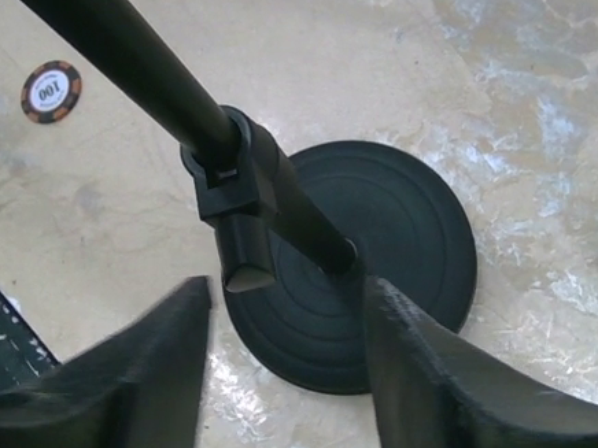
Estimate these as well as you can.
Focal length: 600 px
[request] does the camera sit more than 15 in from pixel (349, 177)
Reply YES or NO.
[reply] NO
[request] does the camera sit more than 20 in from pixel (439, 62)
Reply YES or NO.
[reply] NO
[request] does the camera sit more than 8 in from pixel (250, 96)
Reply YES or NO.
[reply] YES
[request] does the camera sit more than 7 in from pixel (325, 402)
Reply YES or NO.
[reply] YES
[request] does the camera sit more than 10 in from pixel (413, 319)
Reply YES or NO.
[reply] NO
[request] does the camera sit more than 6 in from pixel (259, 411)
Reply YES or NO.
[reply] YES
